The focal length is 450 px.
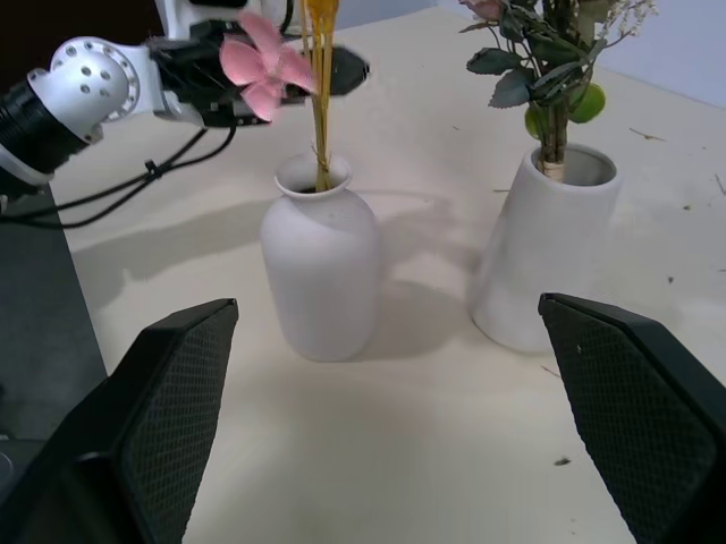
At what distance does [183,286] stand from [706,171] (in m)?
0.556

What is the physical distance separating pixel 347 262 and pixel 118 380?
8.26 inches

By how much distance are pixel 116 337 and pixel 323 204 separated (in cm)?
21.3

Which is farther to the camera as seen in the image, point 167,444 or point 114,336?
point 114,336

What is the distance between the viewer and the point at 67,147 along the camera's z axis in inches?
12.19

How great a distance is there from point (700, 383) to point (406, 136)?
51.9 centimetres

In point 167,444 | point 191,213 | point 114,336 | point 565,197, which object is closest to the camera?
point 167,444

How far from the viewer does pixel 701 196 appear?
45.2 cm

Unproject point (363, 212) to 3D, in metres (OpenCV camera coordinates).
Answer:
(0.004, -0.035, 0.276)

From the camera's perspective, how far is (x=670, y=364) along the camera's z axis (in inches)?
2.58

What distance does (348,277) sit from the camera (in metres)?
0.278

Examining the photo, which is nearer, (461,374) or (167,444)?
(167,444)

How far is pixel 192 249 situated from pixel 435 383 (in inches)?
9.95

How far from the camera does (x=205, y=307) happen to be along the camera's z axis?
3.53 inches

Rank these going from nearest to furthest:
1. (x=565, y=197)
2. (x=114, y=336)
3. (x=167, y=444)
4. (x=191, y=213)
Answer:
(x=167, y=444) → (x=565, y=197) → (x=114, y=336) → (x=191, y=213)

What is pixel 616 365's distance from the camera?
7.4 cm

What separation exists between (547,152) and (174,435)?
0.270m

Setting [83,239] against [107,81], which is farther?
[83,239]

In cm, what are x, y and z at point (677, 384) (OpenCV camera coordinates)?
(4.5, 1.6, 6.2)

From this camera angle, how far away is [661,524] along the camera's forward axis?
6.3 centimetres

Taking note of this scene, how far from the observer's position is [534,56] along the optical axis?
0.780 feet

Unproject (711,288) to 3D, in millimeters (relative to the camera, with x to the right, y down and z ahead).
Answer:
(292, 16, 363)

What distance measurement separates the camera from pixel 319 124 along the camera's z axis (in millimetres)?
232
